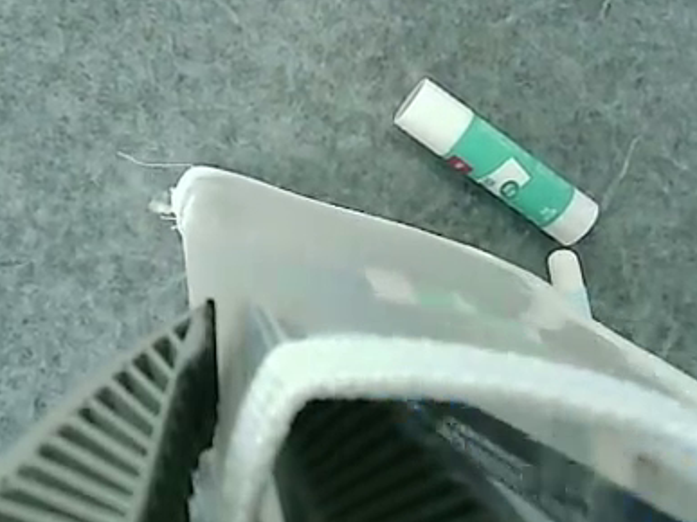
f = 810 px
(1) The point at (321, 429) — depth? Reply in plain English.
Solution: The camera is separated from the point at (321, 429) by 0.103 metres.
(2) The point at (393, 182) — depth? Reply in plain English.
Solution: The camera is separated from the point at (393, 182) by 0.277 metres.
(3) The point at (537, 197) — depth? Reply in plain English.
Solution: The camera is separated from the point at (537, 197) by 0.280 metres.
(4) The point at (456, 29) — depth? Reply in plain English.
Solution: The camera is separated from the point at (456, 29) by 0.287 metres.
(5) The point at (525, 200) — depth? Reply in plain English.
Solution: The camera is separated from the point at (525, 200) by 0.281 metres.
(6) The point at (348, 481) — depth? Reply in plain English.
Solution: The camera is separated from the point at (348, 481) by 0.095 metres.
